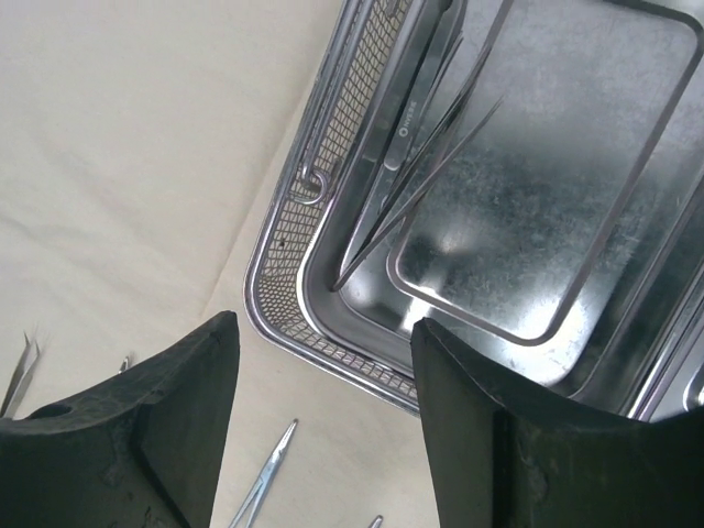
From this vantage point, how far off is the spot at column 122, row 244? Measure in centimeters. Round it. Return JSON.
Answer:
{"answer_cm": 31}
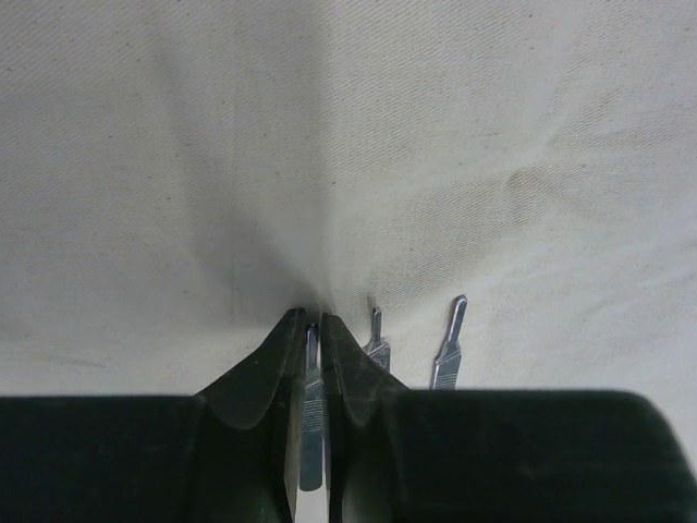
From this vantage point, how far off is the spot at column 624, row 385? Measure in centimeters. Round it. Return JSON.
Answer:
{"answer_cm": 21}
